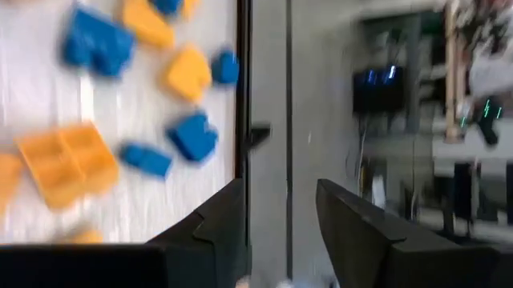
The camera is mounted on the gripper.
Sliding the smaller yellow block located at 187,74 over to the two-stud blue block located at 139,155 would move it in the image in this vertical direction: down.
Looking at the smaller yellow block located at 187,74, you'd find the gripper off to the right in this shot.
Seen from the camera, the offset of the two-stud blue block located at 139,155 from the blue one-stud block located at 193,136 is 0.054 m to the left, 0.025 m down and 0.049 m back.
